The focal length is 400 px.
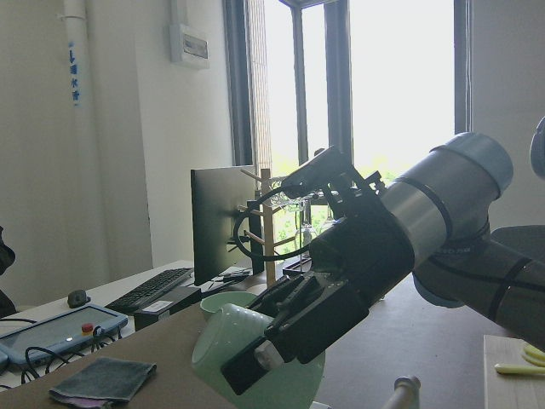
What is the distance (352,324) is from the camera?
27.6 centimetres

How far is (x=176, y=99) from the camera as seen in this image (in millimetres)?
2713

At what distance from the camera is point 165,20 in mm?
2614

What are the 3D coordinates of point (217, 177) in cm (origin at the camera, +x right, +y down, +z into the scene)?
(-16.5, -8.7, 118.1)

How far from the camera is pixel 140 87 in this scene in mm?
2427

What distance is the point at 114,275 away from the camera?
2679 millimetres

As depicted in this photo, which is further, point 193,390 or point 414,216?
point 193,390

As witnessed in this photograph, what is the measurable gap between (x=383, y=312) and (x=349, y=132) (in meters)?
2.180

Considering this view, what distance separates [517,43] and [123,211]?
2451 mm

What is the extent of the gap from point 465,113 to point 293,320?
2.570 metres

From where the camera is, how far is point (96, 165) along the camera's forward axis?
258.8cm

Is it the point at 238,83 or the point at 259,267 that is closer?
the point at 259,267

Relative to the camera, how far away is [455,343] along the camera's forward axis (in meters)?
0.740

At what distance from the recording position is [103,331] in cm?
104.6

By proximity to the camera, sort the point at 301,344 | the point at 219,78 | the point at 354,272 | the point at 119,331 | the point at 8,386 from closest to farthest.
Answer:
the point at 301,344 → the point at 354,272 → the point at 8,386 → the point at 119,331 → the point at 219,78

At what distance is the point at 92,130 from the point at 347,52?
72.45 inches

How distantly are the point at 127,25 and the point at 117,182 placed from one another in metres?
0.958

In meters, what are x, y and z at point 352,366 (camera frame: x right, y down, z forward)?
(0.137, 0.274, 0.679)

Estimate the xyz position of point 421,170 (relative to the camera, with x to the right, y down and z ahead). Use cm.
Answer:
(13.5, -3.3, 36.0)

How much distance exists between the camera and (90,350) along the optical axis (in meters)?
0.990

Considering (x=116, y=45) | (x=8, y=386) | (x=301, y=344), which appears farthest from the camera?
(x=116, y=45)

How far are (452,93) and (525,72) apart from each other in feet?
1.760

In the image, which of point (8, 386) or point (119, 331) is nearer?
point (8, 386)
